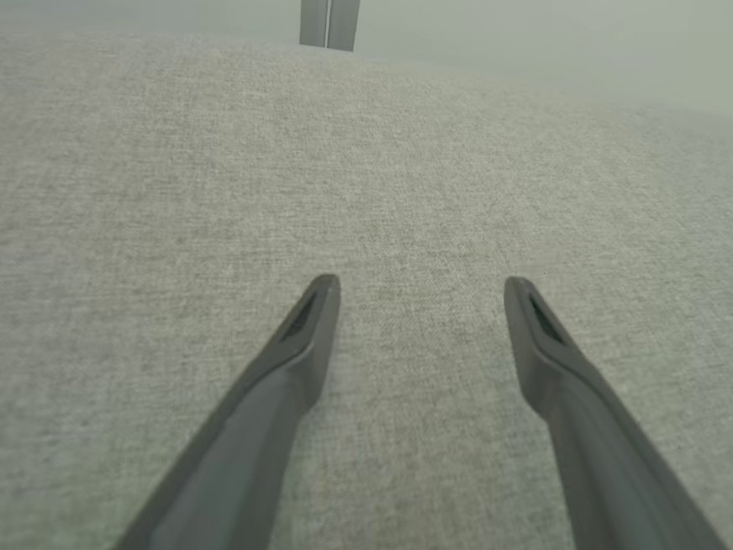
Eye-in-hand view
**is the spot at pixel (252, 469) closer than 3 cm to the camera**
no

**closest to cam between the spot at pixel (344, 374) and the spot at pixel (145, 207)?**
The closer one is the spot at pixel (344, 374).

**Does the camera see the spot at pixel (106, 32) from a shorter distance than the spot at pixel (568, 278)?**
no

